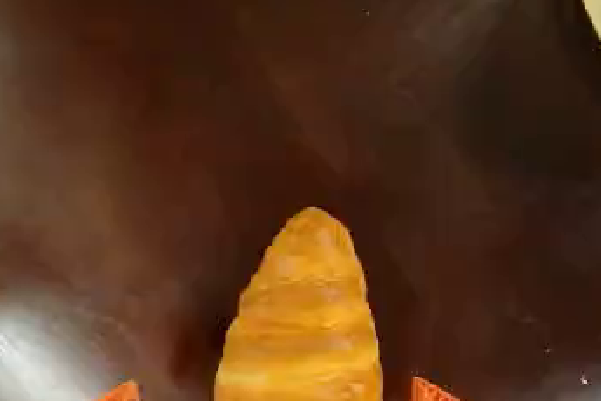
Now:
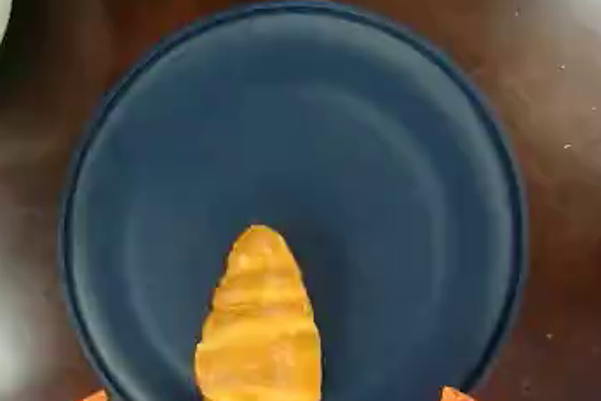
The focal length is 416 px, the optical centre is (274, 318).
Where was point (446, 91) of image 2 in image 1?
out of view
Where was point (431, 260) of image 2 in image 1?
out of view
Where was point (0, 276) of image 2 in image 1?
out of view
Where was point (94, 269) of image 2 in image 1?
out of view
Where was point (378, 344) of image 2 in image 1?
out of view
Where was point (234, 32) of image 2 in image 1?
out of view
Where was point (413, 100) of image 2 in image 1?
out of view
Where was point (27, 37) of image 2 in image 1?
out of view
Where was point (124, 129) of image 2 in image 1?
out of view
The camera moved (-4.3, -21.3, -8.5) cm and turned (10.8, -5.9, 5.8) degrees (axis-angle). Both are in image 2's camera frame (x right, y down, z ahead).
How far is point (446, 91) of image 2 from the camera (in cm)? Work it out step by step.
In image 1: out of view, so can't triangulate
Estimated depth ≈ 20.8 cm
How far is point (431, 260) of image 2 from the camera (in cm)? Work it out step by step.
In image 1: out of view, so can't triangulate
Estimated depth ≈ 22.9 cm
